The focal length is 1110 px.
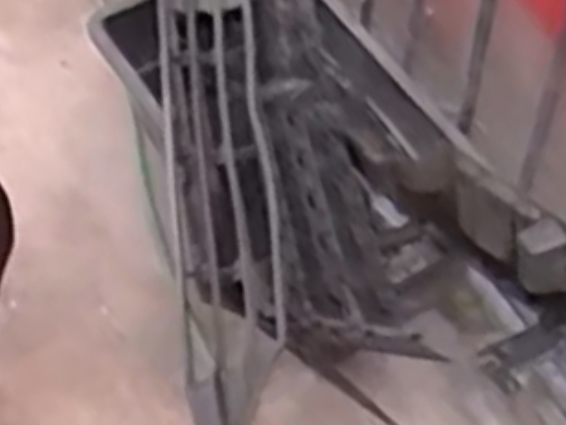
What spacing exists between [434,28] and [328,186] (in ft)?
1.427

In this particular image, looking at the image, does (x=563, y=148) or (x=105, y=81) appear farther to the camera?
(x=105, y=81)

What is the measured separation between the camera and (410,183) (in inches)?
47.24

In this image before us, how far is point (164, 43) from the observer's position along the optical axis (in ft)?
4.514

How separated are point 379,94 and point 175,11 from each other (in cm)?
27.4

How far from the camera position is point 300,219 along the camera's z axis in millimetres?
1272

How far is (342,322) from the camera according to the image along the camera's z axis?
1.208 meters

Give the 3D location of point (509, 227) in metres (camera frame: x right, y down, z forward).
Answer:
(0.214, 0.014, 1.040)

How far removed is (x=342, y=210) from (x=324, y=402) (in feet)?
0.986

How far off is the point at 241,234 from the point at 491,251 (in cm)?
28.8

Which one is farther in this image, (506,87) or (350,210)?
(506,87)

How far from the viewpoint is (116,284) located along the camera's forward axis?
1524 mm

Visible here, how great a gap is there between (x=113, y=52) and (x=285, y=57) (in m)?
0.222

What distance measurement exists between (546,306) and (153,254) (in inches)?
27.19

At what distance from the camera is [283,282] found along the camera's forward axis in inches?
48.92

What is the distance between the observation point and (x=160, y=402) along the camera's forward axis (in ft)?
4.618

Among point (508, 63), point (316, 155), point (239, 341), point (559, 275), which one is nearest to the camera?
point (559, 275)

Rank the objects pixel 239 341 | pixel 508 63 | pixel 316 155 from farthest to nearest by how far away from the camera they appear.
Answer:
pixel 508 63
pixel 316 155
pixel 239 341

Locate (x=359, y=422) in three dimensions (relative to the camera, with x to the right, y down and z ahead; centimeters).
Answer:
(9.7, 26.4, 141.5)

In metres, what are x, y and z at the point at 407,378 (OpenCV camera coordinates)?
(0.159, 0.212, 1.432)

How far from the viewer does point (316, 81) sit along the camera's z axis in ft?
4.580

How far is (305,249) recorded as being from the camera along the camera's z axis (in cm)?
125.3

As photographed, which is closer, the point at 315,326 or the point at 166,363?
the point at 315,326
